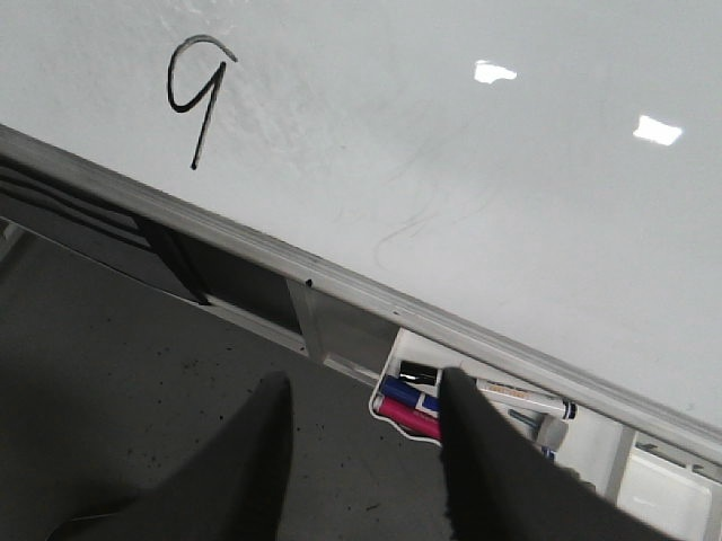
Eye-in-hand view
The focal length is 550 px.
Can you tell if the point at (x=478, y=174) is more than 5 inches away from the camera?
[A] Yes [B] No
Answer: A
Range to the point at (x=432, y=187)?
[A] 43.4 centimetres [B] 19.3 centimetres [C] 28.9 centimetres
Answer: C
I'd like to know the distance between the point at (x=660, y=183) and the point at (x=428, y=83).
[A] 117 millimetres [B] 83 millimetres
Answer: A
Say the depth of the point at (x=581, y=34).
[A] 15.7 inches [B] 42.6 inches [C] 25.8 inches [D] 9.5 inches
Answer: D
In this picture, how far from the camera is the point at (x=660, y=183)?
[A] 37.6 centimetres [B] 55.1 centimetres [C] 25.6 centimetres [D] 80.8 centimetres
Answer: C
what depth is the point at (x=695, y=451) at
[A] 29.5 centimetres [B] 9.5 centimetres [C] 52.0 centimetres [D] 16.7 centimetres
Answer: A
